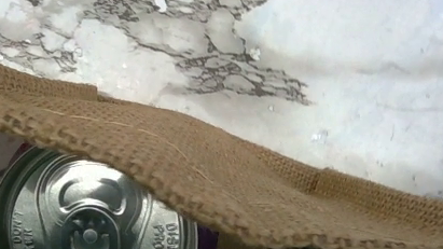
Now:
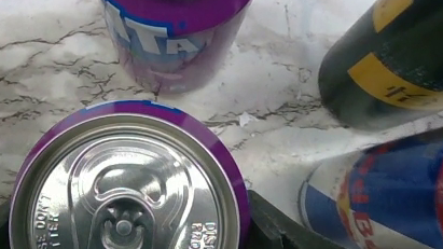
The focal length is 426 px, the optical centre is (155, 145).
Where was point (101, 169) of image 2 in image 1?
moved
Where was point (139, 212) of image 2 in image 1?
moved
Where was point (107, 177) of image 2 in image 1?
moved
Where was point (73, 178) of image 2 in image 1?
moved
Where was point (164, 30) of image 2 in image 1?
out of view
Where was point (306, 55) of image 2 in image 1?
out of view
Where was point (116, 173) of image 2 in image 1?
moved
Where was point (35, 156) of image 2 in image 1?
moved
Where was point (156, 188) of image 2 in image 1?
moved
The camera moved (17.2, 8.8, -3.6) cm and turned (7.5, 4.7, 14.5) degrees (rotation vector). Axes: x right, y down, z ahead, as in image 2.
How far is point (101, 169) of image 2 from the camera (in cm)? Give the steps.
Match in image 1: it moved, so can't triangulate
Depth ≈ 10.1 cm
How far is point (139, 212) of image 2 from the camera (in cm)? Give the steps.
Match in image 1: it moved, so can't triangulate
Depth ≈ 9.7 cm
